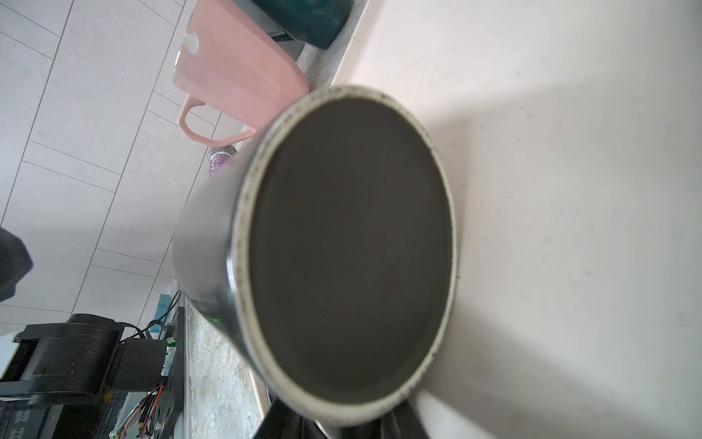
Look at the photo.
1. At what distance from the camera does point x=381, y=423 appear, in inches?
The camera sees point x=381, y=423 at a depth of 3 inches.
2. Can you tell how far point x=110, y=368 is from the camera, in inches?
Point x=110, y=368 sits 12 inches from the camera.
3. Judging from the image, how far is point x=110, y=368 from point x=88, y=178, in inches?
The Euclidean distance from point x=110, y=368 to point x=88, y=178 measures 15 inches.
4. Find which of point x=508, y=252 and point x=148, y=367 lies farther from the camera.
Seen from the camera, of point x=508, y=252 and point x=148, y=367 the further one is point x=148, y=367.
